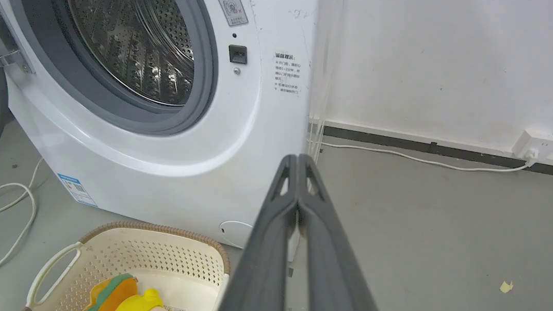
I want to know how far the plush toy at column 128, row 307 is from the camera. Report lengths in m. Digits only.
=> 0.461
depth of the basket at column 169, row 256
Report lengths in m. Digits only.
=> 0.547
distance camera the surface at column 422, row 66
Report lengths in m. Digits only.
=> 0.717
Ranking the surface at column 455, row 65 and the surface at column 244, row 38 by distance from the camera, which comes out farther?
=> surface at column 455, row 65
The surface at column 356, row 202 and the surface at column 234, row 114: which one is nearer to the camera?
=> surface at column 234, row 114
